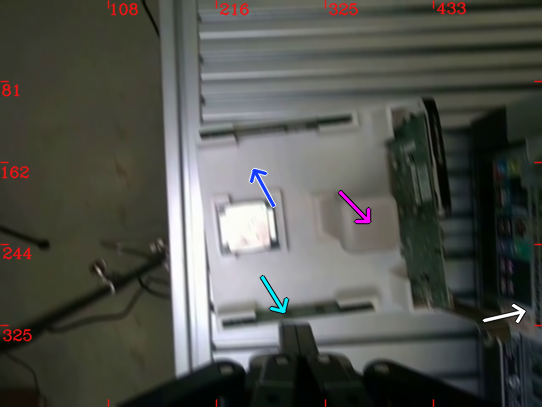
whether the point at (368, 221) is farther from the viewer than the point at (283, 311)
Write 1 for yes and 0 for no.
0
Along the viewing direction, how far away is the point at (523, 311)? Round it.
11 inches
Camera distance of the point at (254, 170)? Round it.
12 inches
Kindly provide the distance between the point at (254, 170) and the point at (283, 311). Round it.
5 inches
